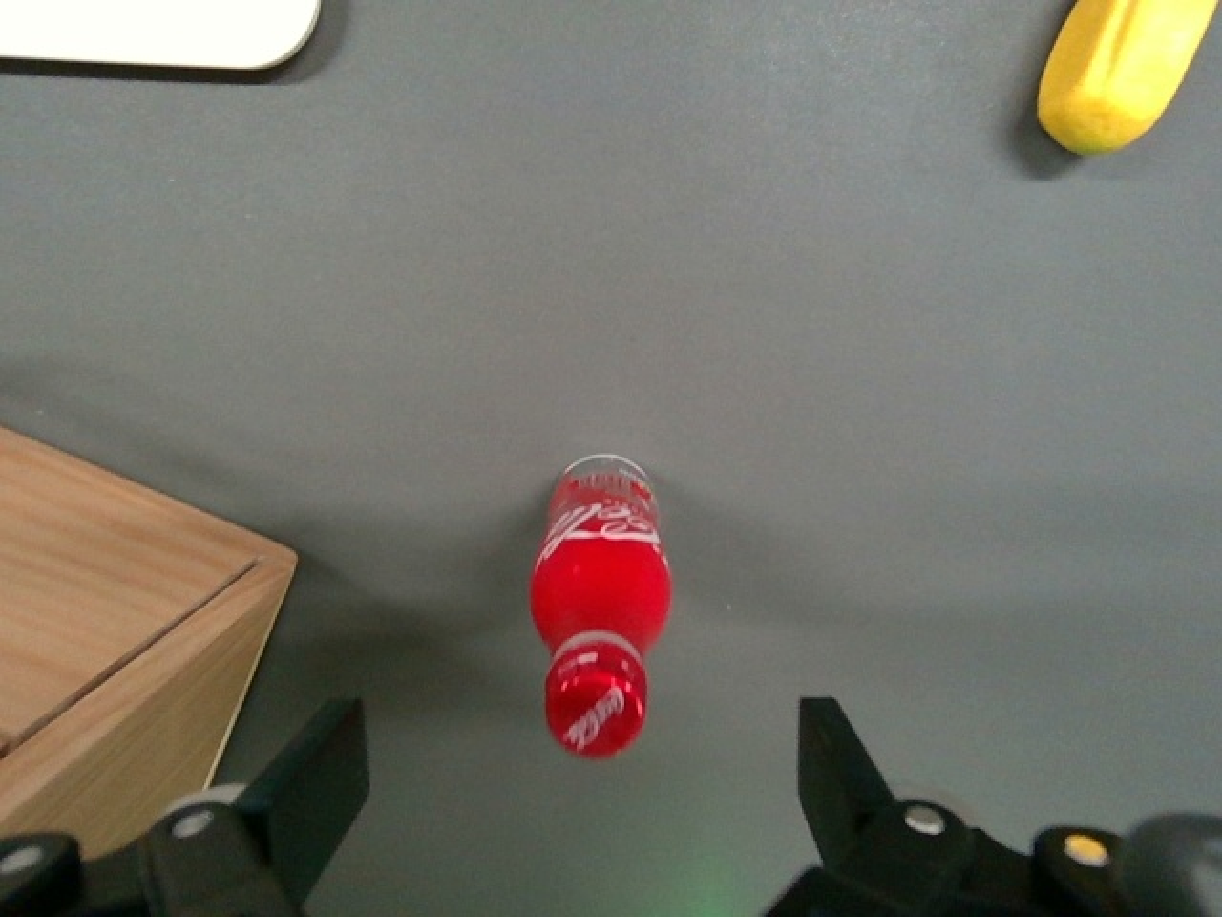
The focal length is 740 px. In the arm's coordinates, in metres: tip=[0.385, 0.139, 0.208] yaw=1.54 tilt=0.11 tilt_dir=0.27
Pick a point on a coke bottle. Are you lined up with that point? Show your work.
Coke bottle: at (598, 597)
Where the gripper would land: (583, 543)
Gap right in the image ≈ 0.004 m
Gap up in the image ≈ -0.011 m
Image right, in the arm's axes = (cos(yaw), sin(yaw)) = (cos(1.54), sin(1.54)) = (0.031, 1.000)
Image up, in the arm's axes = (-sin(yaw), cos(yaw)) = (-1.000, 0.031)
Move = gap right × image right + gap up × image up = 0.004 × (0.031, 1.000) + (-0.011) × (-1.000, 0.031) = (0.011, 0.004) m
Target = tip + move = (0.385, 0.139) + (0.011, 0.004) = (0.396, 0.143) m
Distance to move = √(0.011² + 0.004²) = 0.012 m
Lined up (within 0.02 m)? 0.012 < 0.02, so yes
